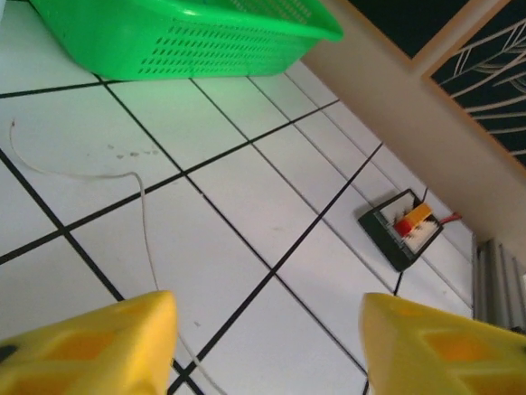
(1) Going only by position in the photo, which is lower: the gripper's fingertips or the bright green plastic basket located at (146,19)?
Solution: the gripper's fingertips
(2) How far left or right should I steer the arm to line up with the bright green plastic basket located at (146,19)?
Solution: 8 centimetres to the left
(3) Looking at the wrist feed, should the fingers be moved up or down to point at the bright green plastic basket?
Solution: up
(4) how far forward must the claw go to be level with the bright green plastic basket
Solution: roughly 19 centimetres
